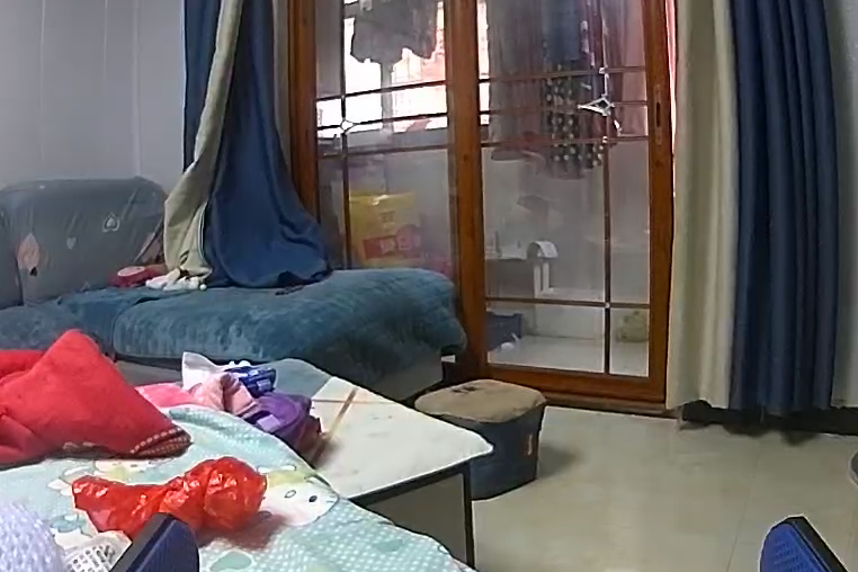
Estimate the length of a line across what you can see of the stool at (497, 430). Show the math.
True size ≈ 31.6 cm
Edges: (467, 383), (529, 481)
Apparent size = √((529 - 467)² + (481 - 383)²) = 116 px
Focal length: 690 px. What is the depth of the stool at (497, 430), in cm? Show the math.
Depth = focal length · true size / apparent size = 690 · 31.6 / 116 = 188.0 cm
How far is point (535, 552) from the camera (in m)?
1.49
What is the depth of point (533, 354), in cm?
274.9
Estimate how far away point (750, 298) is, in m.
1.94
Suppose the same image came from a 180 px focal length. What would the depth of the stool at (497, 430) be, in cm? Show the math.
Depth = focal length · true size / apparent size = 180 · 31.6 / 116 = 49.0 cm
